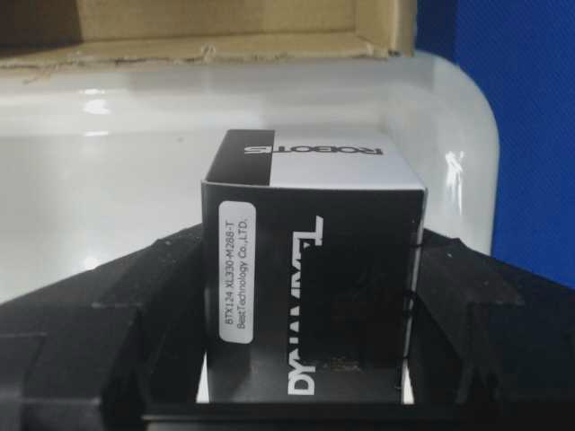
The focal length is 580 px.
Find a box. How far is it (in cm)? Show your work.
Position in the image: (314, 213)
Endpoints: (206, 266), (417, 266)
Apparent span = 417 − 206 = 211 px
Physical span ≈ 4.5 cm
Distance from the camera = focal length × physical span / apparent span = 580 × 4.5 / 211 = 12.4 cm
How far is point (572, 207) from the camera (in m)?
0.214
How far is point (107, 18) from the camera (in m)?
0.191
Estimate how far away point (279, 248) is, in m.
0.122
